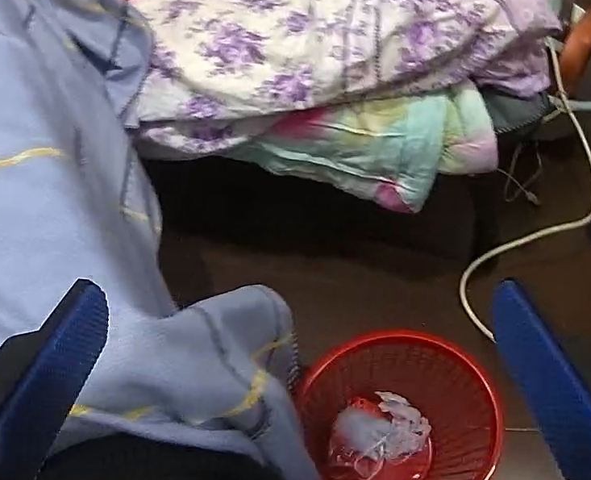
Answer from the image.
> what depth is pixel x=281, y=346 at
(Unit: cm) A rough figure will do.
40 cm.
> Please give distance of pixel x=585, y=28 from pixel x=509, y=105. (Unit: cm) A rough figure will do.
40 cm.
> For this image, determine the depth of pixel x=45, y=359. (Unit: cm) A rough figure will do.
8 cm.
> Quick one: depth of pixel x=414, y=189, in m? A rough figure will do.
0.53 m.
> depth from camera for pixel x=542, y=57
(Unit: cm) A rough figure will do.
50 cm.
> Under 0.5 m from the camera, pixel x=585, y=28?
No.
